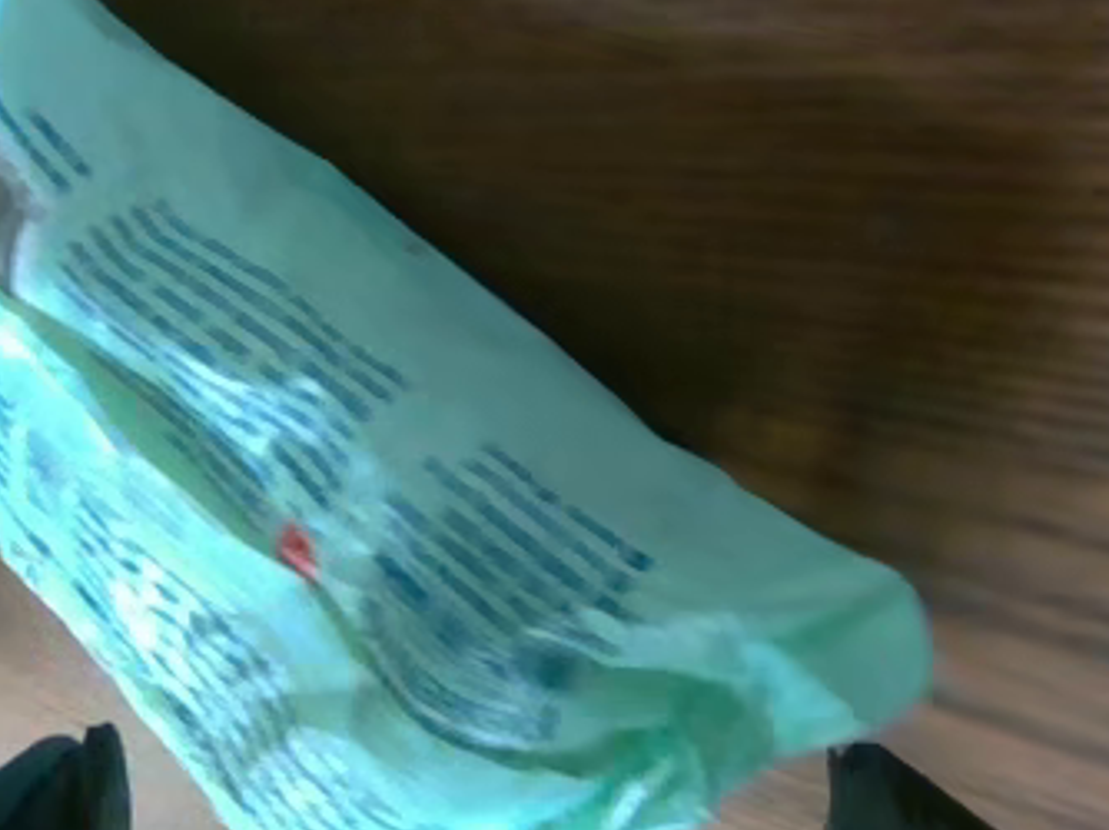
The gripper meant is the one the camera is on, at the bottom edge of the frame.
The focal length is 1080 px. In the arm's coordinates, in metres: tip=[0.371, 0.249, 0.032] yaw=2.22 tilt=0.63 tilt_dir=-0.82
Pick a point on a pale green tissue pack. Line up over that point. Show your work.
Pale green tissue pack: at (466, 632)
Spot straight below the gripper: (444, 801)
Error right in the picture ≈ 0.000 m
Error up in the picture ≈ 0.016 m
Picture right, in the arm's axes = (cos(yaw), sin(yaw)) = (cos(2.22), sin(2.22)) = (-0.605, 0.797)
Picture up, in the arm's axes = (-sin(yaw), cos(yaw)) = (-0.797, -0.605)
Move = error right × picture right + error up × picture up = 0.000 × (-0.605, 0.797) + 0.016 × (-0.797, -0.605) = (-0.013, -0.010) m
Goal = tip + move = (0.371, 0.249) + (-0.013, -0.010) = (0.358, 0.239) m
Distance to move = √((-0.013)² + (-0.010)²) = 0.016 m
Lined up before moving (within 0.02 m)? 0.016 < 0.02, so yes
